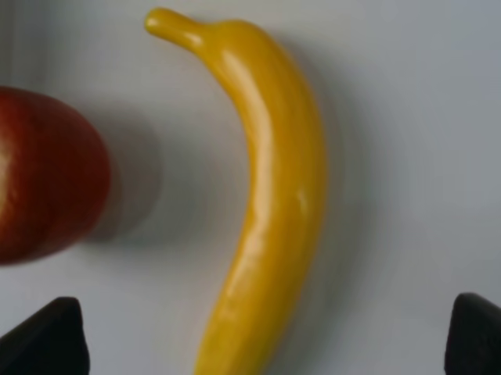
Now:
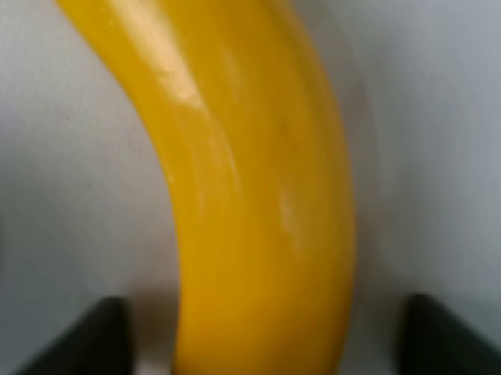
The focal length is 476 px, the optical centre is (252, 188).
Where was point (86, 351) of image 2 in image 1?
on the gripper
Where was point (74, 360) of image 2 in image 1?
on the gripper
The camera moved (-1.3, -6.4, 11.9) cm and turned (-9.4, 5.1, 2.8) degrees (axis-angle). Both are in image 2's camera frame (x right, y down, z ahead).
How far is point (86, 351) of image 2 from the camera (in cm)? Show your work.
Same point in image 1: it moves with the camera, so can't triangulate
Depth ~ 9.0 cm
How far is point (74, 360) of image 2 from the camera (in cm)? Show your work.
Same point in image 1: it moves with the camera, so can't triangulate
Depth ~ 8.7 cm
